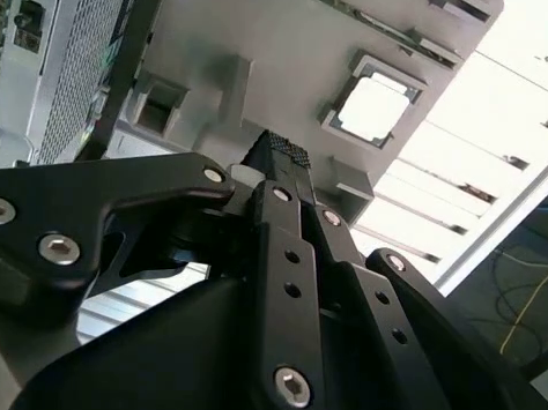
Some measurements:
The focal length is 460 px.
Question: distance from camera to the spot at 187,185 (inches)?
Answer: 4 in

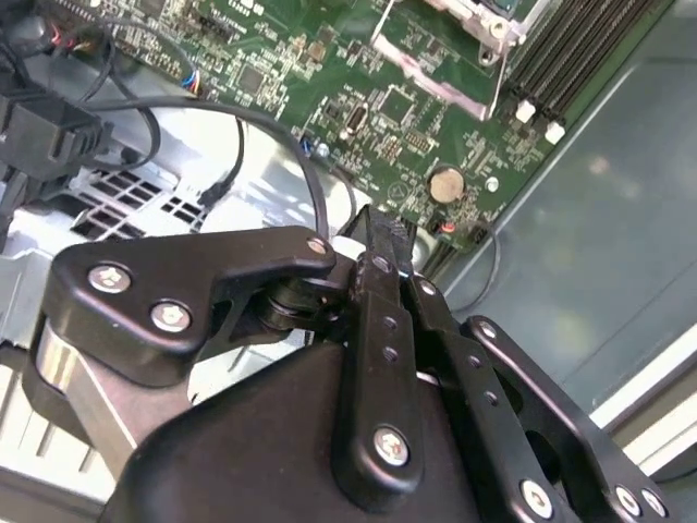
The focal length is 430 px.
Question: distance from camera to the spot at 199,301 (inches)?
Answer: 3 in

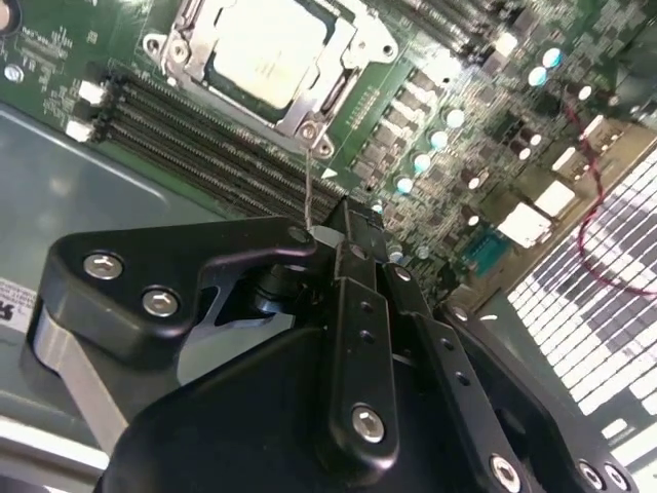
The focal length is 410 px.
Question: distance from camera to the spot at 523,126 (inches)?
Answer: 8 in

